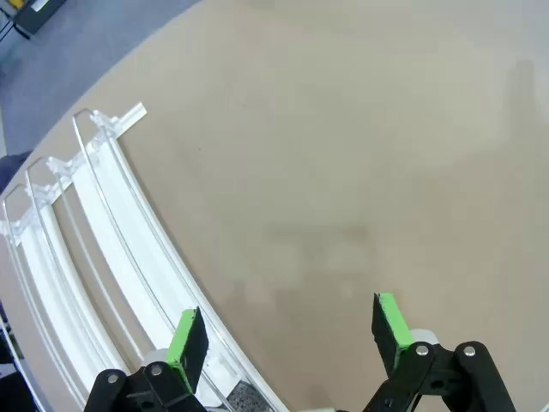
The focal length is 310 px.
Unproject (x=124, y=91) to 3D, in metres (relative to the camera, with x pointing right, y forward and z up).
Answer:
(-0.170, 0.289, 0.142)

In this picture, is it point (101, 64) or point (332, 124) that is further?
point (101, 64)

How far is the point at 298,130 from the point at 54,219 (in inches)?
10.85

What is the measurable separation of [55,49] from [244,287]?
2037 mm

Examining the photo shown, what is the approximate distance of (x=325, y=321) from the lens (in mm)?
235

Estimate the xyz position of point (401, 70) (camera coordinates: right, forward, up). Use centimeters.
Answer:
(11.3, 25.2, 14.1)

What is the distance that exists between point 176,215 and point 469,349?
24.0 cm

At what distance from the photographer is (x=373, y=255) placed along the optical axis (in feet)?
0.776

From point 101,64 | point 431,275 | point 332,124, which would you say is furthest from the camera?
point 101,64

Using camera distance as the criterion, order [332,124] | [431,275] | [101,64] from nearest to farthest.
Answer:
[431,275] < [332,124] < [101,64]

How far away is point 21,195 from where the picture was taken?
0.294m

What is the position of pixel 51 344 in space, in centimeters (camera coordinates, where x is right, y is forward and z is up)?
(-26.2, 26.6, -14.1)

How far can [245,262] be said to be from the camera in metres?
0.249

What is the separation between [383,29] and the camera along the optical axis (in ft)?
0.852

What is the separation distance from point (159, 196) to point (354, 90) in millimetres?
199

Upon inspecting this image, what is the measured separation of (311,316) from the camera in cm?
23.7

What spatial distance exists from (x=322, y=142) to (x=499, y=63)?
223mm

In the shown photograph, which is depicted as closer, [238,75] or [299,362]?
[299,362]

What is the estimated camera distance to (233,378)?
233 millimetres

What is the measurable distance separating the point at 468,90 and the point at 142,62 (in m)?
0.342

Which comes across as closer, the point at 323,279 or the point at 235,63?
the point at 323,279

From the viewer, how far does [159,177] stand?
10.55 inches

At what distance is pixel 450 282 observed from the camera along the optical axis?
225 millimetres
